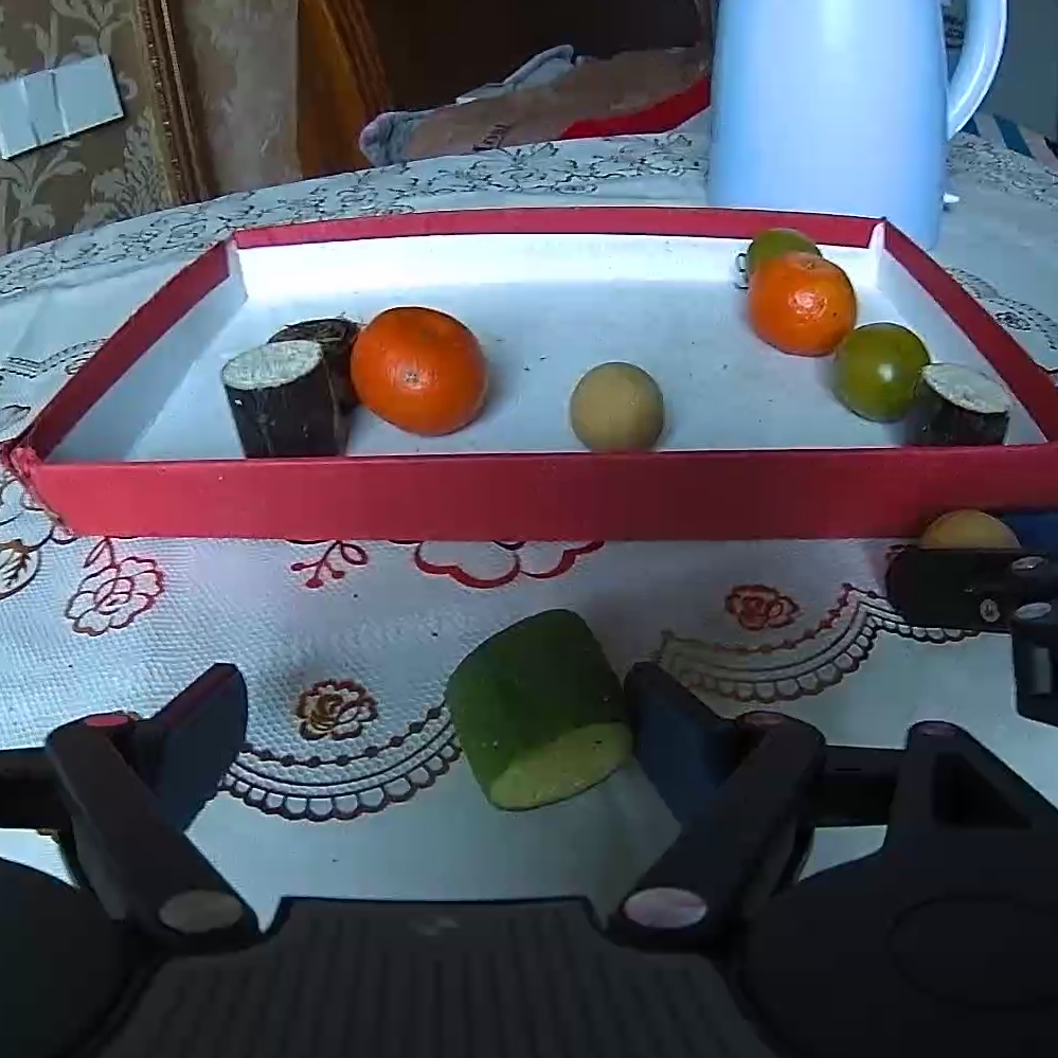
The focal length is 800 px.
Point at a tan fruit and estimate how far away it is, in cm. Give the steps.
Pixel: (615, 407)
Edges: (569, 407), (664, 407)
Span in the image = 664 - 569 = 95 px
True span: about 2.8 cm
Depth = focal length * true span / span in the image = 800 * 2.8 / 95 = 23.6 cm
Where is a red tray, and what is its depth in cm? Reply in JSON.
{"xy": [548, 496], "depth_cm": 19.9}
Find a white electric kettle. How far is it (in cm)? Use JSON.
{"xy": [836, 47], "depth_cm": 33.0}
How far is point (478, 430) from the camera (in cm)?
26.0
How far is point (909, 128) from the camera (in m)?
0.346
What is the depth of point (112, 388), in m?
0.273
